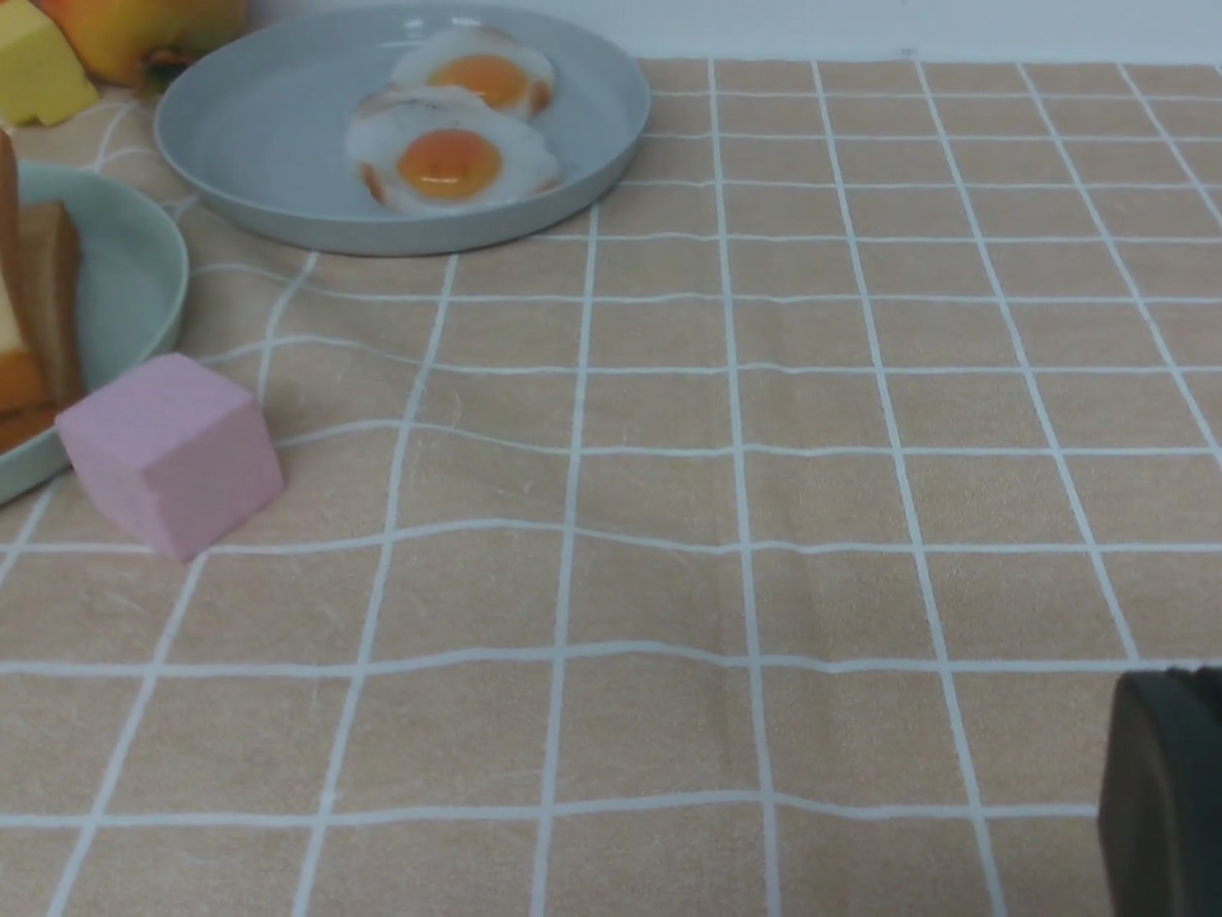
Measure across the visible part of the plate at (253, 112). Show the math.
Physical span ~ 18.1 cm
Edges: (155, 129), (642, 129)
Span in the image = 642 - 155 = 487 px
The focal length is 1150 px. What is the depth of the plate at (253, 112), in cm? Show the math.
Depth = focal length * physical span / span in the image = 1150 * 18.1 / 487 = 42.7 cm
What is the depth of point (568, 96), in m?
0.49
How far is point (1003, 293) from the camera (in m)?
0.40
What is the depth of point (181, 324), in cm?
35.3
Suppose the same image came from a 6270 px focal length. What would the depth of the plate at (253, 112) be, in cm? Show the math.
Depth = focal length * physical span / span in the image = 6270 * 18.1 / 487 = 233.0 cm
